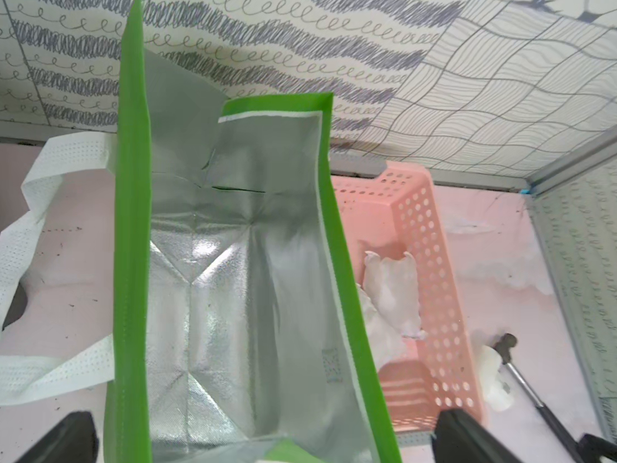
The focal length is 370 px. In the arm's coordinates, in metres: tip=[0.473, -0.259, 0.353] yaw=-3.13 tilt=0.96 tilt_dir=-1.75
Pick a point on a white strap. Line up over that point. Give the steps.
White strap: at (0, 380)
Spot straight below the gripper: (177, 425)
Gap right in the image ~ -0.108 m
Gap up in the image ~ 0.020 m
Image right, in the arm's axes = (cos(yaw), sin(yaw)) = (cos(-3.13), sin(-3.13)) = (-1.000, -0.012)
Image up, in the arm's axes = (-sin(yaw), cos(yaw)) = (0.012, -1.000)
Move = gap right * image right + gap up * image up = -0.108 * (-1.000, -0.012) + 0.020 * (0.012, -1.000) = (0.108, -0.019) m
Target = tip + move = (0.473, -0.259) + (0.108, -0.019) = (0.581, -0.278) m
Distance to move = sqrt(0.108**2 + (-0.019)**2) = 0.110 m
Lined up before the move (within 0.02 m)? 0.110 >= 0.02, so no
